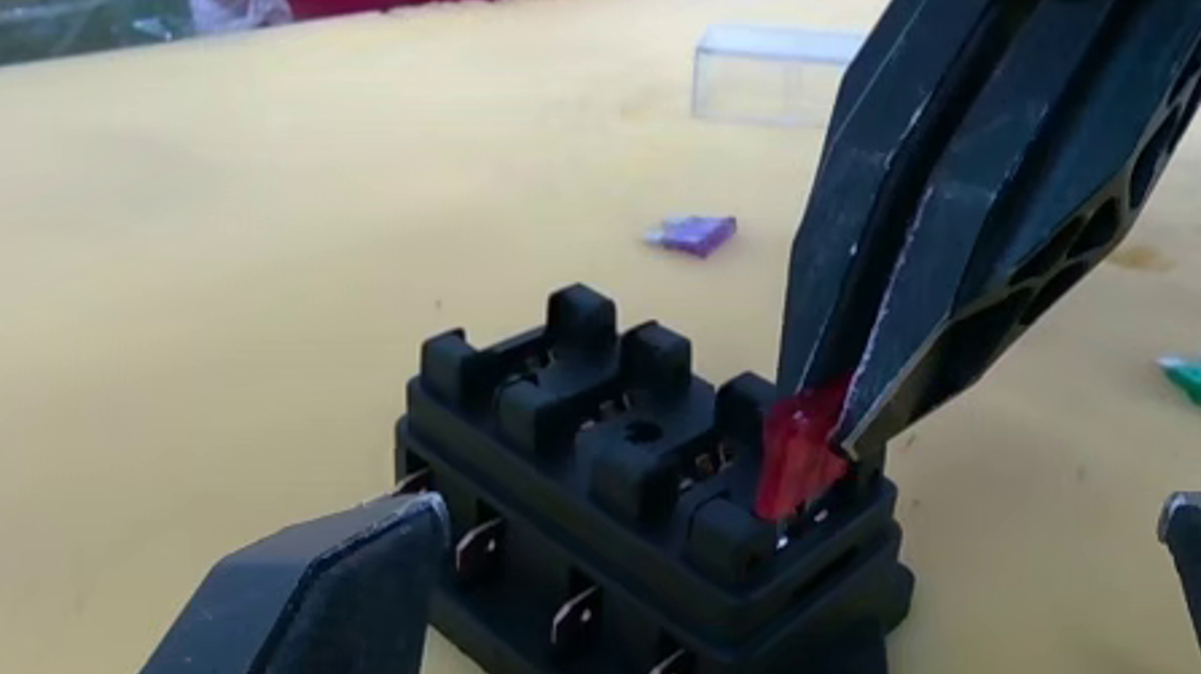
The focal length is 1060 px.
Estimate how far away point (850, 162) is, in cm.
11.8
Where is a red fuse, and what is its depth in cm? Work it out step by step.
Pixel: (804, 463)
Endpoints: (802, 393), (802, 508)
Apparent size = 508 - 393 = 115 px
True size ≈ 1.4 cm
Depth = focal length · true size / apparent size = 1060 · 1.4 / 115 = 12.9 cm
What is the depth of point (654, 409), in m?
0.145
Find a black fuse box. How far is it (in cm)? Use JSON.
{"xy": [697, 637], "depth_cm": 12.3}
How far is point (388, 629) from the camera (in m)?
0.088
